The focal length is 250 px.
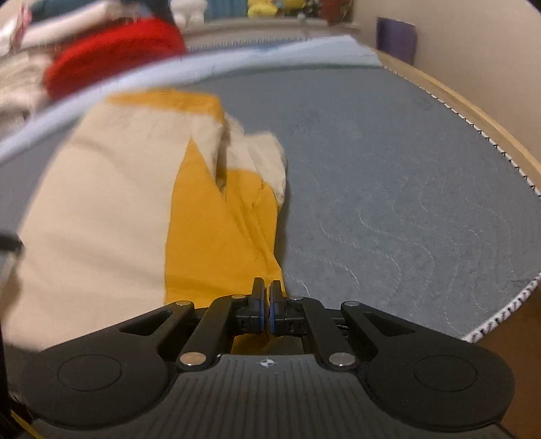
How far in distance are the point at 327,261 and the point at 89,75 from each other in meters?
1.02

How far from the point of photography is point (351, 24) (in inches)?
43.04

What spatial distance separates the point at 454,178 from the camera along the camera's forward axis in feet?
1.15

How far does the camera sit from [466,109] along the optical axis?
516 mm

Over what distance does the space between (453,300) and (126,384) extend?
30.1cm

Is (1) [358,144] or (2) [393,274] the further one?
(1) [358,144]

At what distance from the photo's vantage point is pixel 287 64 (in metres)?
0.73

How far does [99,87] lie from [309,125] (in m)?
0.81

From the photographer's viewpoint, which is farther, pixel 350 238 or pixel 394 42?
pixel 394 42

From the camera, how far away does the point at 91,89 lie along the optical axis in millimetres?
665

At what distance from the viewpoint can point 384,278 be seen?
0.800ft

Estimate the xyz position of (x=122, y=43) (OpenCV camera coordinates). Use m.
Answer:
(-0.515, -0.648, 0.597)

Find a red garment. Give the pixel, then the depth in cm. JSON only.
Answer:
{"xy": [112, 57], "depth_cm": 62.5}

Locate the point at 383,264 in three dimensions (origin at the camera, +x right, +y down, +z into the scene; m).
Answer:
(0.126, 0.042, 0.255)

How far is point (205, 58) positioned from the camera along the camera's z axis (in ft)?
2.51

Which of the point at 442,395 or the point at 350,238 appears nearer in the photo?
the point at 442,395

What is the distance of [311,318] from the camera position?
8.3cm

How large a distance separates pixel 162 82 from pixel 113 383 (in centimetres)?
86.0
